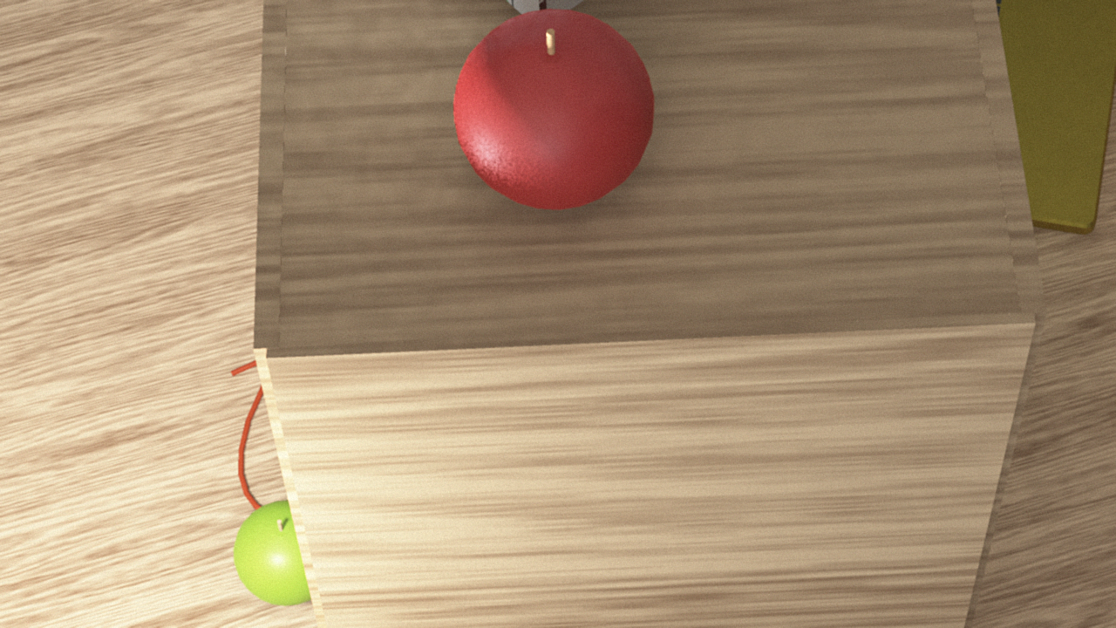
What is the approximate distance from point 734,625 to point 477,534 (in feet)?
0.426

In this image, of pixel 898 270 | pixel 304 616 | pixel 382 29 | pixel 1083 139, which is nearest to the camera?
pixel 898 270

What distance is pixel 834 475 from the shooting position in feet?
3.083

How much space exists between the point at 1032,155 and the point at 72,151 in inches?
25.70

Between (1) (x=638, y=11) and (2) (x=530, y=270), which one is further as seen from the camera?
(1) (x=638, y=11)

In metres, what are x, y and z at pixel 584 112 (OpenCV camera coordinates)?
(0.008, -0.064, 0.841)

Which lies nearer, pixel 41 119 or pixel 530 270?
pixel 530 270

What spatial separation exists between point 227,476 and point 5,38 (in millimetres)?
400

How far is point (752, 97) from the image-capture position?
0.911 m

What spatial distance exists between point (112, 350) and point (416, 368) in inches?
34.89

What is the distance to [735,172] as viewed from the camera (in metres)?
0.894

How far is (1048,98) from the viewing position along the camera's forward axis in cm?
179.5

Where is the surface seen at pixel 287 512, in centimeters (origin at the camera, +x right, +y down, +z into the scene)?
(-16.3, 11.9, 158.6)

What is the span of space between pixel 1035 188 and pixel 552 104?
0.970m

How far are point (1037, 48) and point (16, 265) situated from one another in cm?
71.1

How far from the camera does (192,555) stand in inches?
64.44

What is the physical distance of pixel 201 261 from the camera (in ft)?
5.761

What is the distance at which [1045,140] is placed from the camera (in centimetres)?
177.6

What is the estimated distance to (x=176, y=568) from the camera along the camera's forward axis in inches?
64.25

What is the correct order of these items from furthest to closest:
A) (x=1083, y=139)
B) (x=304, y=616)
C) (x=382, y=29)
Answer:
(x=1083, y=139)
(x=304, y=616)
(x=382, y=29)

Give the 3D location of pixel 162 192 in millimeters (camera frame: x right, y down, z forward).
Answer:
(-268, -82, 1787)

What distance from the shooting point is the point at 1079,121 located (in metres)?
1.784
